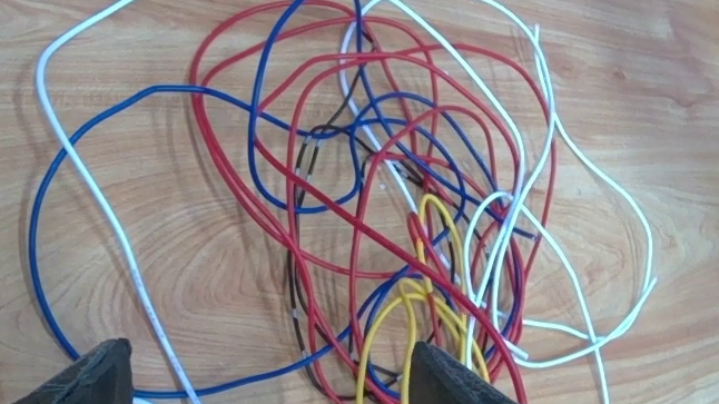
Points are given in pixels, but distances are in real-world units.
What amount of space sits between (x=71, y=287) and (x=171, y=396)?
4.2 centimetres

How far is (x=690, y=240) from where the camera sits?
40.1cm

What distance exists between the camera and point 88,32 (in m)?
0.214

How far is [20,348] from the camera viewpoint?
17.5 cm

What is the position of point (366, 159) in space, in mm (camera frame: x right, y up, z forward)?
(2, 15, 268)

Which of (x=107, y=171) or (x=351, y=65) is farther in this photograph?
(x=351, y=65)

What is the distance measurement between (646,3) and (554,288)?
20.5cm

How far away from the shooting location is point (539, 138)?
34.2 centimetres

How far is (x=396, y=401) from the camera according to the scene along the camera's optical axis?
244 mm

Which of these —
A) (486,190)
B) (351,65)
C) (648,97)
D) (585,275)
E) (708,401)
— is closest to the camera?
(351,65)

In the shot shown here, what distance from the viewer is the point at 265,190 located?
0.218 m

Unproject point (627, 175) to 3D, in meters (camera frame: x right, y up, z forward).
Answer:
(0.131, 0.012, 0.379)

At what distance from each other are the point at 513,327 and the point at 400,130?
0.088 meters

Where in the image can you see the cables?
(396, 185)

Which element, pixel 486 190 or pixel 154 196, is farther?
pixel 486 190

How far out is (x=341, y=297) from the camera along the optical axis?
9.70 inches

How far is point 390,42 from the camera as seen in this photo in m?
0.297

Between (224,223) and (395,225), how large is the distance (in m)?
0.072
